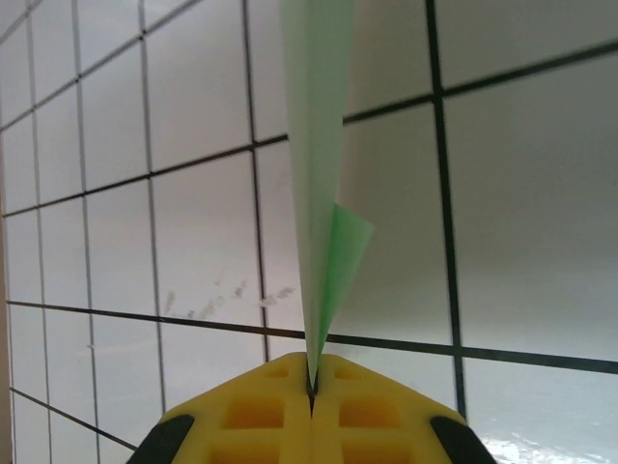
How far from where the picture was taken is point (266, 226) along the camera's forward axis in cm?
20.4

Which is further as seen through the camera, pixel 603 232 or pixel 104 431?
pixel 104 431

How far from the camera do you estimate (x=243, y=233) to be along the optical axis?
8.42 inches

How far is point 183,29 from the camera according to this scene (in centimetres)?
24.1

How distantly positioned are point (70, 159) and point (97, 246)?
0.291 feet

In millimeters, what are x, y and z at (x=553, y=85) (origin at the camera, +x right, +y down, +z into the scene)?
(83, -50, 127)

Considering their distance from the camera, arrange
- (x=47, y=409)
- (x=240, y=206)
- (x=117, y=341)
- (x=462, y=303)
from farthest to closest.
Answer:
(x=47, y=409) > (x=117, y=341) > (x=240, y=206) > (x=462, y=303)

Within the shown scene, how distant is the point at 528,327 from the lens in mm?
133

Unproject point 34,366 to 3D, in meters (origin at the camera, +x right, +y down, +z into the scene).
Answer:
(-0.290, 0.141, 0.402)

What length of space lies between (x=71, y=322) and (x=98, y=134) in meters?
0.171

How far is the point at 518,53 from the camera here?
0.133m

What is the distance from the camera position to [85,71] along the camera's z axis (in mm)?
321

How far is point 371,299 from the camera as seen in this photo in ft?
0.553

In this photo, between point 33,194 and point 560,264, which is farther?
point 33,194

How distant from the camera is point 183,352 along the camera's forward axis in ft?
0.815

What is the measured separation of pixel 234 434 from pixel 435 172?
12.4cm

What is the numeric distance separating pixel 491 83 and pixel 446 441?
0.418 ft
